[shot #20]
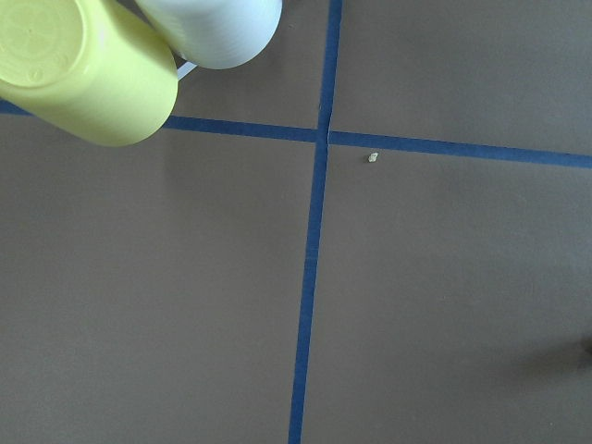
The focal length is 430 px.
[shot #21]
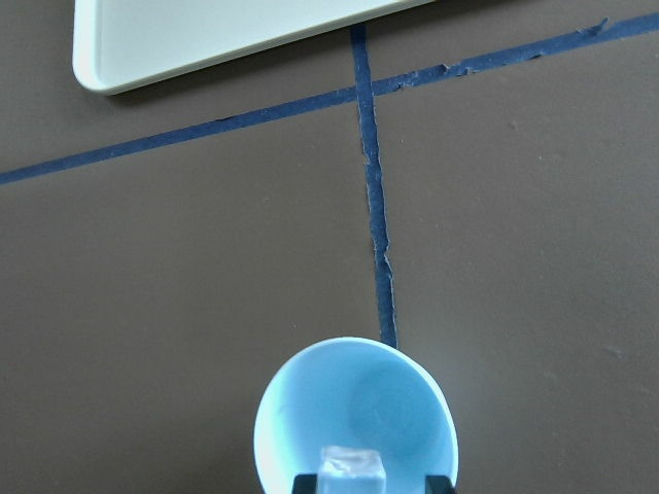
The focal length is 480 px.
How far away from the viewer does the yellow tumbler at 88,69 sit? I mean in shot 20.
169 millimetres
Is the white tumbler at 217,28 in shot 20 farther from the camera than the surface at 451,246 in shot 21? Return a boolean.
False
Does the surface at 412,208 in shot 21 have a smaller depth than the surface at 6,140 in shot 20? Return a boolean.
True
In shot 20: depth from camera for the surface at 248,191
327 millimetres
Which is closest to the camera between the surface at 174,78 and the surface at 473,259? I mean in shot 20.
The surface at 174,78
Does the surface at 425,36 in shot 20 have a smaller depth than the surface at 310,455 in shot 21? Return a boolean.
False
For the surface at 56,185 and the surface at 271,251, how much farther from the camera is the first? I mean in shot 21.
64 millimetres
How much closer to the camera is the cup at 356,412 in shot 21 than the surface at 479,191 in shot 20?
87 millimetres
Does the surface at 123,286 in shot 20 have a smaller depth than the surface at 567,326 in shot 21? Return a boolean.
False
